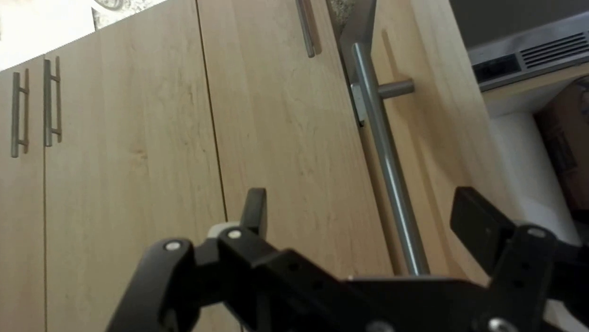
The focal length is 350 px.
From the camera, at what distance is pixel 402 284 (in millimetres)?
94

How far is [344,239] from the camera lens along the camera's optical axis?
20.62 inches

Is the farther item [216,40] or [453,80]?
[216,40]

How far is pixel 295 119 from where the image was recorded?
58.3cm

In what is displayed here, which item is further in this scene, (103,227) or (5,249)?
(5,249)

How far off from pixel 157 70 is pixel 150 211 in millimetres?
279

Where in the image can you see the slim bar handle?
[390,158]

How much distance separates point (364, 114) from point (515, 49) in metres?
0.23

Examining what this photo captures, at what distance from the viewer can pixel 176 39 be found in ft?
2.27

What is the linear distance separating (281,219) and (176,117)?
28.7cm

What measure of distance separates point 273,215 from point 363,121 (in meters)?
0.21

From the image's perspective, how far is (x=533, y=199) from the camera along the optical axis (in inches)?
23.24

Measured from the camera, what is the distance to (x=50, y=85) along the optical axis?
30.59 inches

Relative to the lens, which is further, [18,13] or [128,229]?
[18,13]

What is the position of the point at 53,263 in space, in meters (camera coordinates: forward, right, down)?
(0.682, -0.472, 0.191)

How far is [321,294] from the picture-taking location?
0.267 feet

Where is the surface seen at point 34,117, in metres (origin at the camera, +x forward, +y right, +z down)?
(0.775, -0.578, -0.107)

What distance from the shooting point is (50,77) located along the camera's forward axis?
0.78 meters
